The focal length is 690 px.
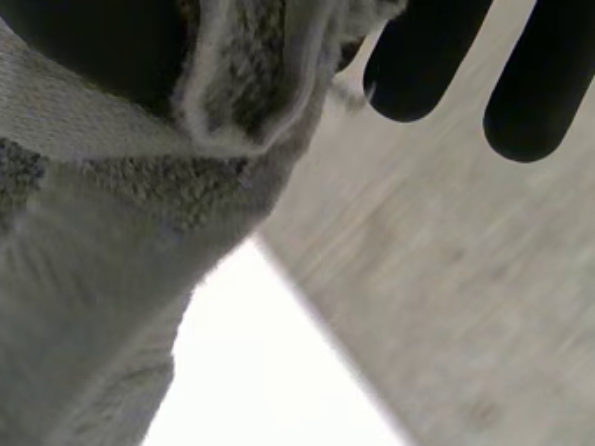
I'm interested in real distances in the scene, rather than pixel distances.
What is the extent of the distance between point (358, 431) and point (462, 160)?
0.832 feet

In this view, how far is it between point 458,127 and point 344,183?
130 mm

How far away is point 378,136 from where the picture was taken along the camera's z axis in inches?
26.76

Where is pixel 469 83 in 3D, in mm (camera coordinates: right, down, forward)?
(160, -130, 630)

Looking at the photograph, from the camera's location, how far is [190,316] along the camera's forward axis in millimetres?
556

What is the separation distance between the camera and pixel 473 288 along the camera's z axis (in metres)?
0.624

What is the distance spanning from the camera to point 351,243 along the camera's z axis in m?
0.692

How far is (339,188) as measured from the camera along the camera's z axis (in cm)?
70.2

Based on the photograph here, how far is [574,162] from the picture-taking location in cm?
57.8

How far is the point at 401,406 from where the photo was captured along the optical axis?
2.157 ft

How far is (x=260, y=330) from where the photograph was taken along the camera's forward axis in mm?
613

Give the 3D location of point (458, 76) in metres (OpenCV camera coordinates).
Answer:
(0.152, -0.137, 0.635)

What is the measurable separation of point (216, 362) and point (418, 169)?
0.263 metres

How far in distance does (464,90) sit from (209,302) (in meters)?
0.299

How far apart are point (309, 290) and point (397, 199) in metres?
0.133

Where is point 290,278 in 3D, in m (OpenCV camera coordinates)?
(-0.007, 0.056, 0.729)

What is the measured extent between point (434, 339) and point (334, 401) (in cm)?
10.7

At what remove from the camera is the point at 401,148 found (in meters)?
0.666
